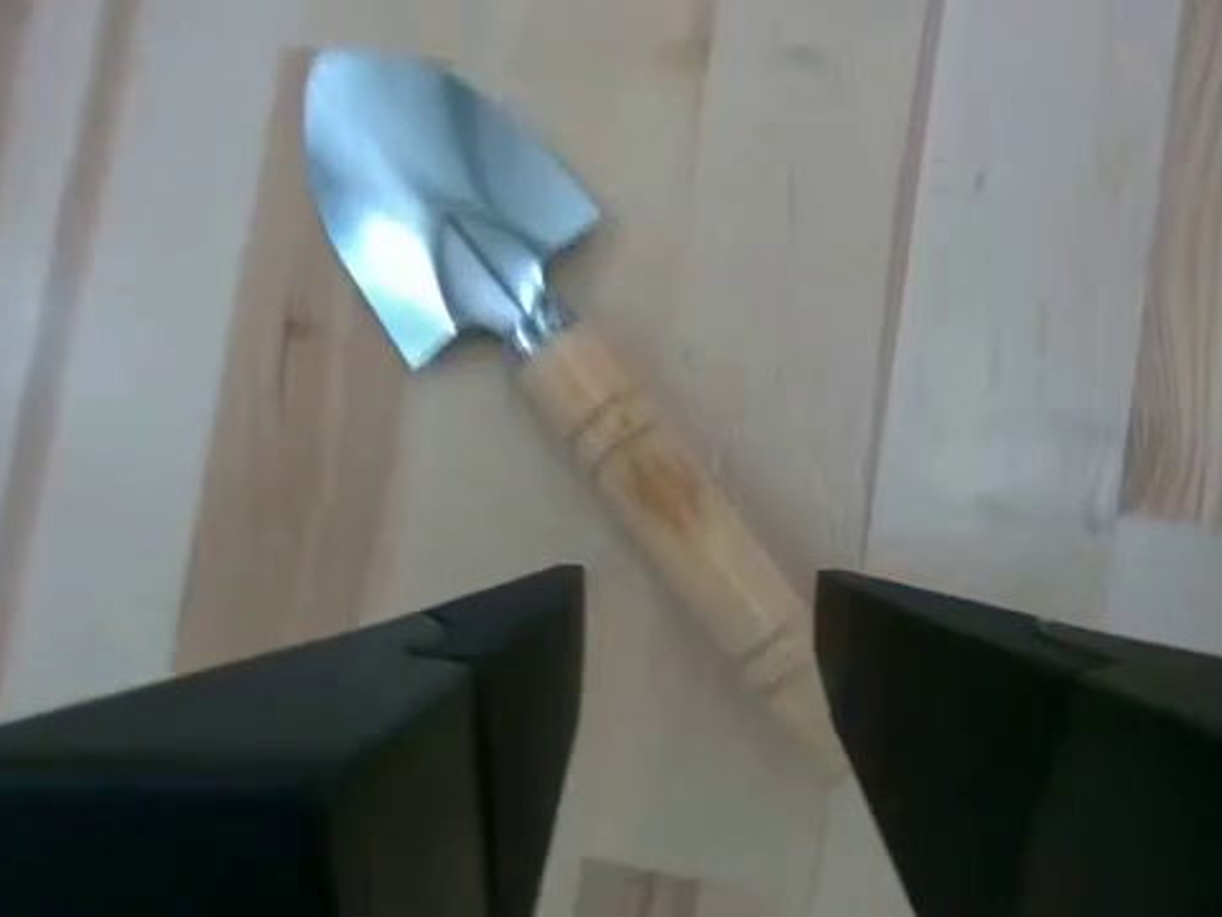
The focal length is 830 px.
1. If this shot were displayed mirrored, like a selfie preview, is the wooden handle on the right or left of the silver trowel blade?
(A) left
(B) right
(A)
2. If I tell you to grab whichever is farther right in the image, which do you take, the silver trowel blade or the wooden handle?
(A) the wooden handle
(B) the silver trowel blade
(A)
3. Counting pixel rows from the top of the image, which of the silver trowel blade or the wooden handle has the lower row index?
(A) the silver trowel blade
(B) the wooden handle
(A)
